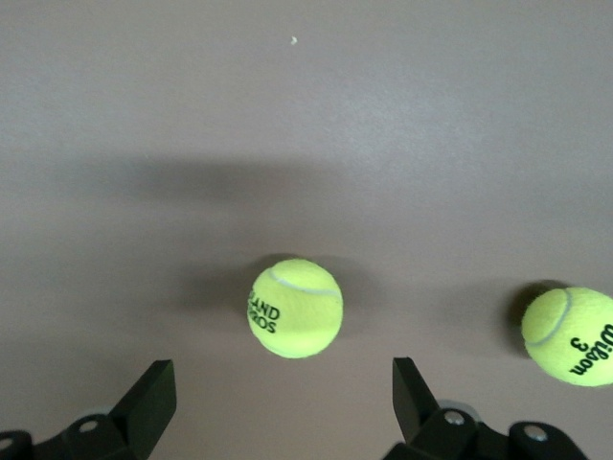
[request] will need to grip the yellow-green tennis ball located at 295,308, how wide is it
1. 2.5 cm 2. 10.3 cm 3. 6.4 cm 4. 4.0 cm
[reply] 3
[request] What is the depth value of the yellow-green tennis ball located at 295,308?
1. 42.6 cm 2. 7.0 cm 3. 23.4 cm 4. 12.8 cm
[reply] 3
